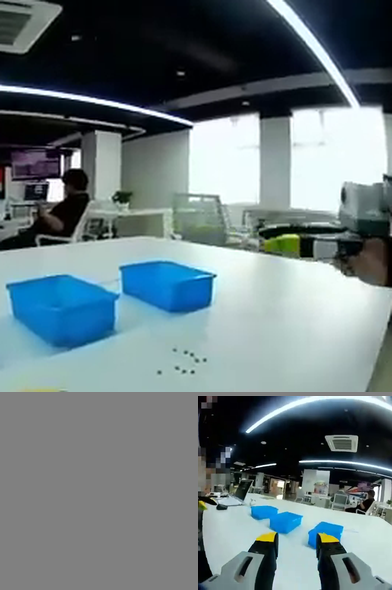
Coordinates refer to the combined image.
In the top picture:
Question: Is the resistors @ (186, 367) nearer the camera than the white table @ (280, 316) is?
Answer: Yep

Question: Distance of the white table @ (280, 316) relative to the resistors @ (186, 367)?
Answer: 233 mm

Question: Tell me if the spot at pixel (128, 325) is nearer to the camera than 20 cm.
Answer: Nope

